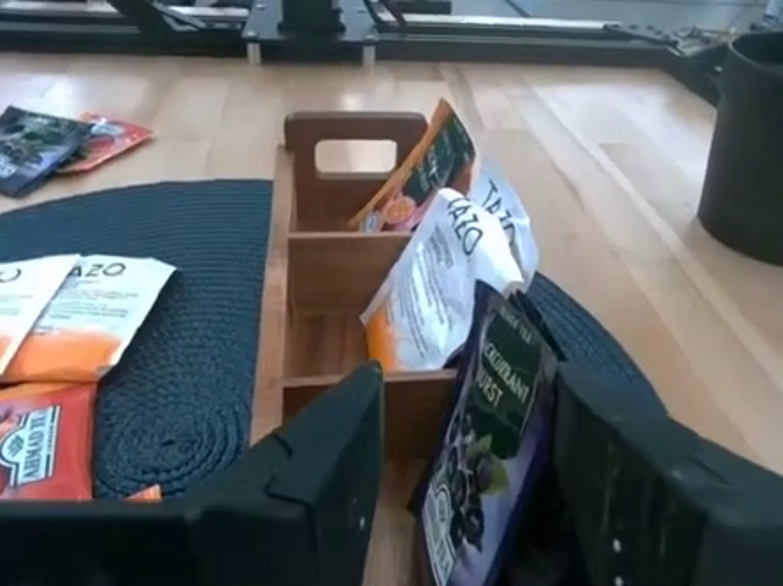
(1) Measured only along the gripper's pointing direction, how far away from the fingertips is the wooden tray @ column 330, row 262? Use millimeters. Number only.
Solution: 123
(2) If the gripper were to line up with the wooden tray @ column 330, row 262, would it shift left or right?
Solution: left
